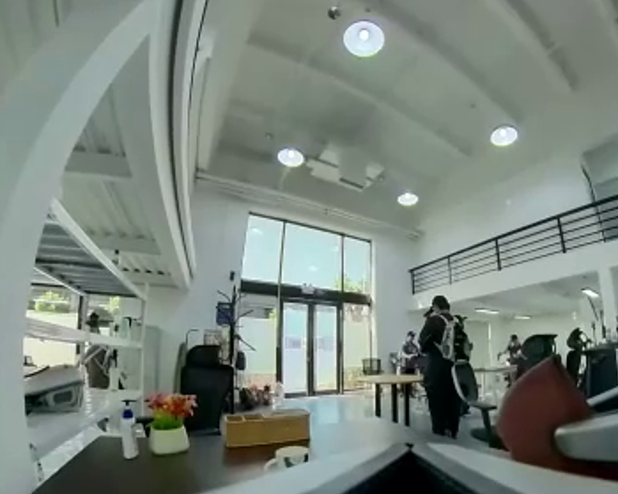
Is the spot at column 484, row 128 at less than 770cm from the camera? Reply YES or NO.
YES.

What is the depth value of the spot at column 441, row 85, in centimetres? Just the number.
393

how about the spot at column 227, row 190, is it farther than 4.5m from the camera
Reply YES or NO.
YES.

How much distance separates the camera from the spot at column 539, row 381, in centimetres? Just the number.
13

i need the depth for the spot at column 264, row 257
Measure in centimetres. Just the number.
650

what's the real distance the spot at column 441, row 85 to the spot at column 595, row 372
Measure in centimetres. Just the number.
470

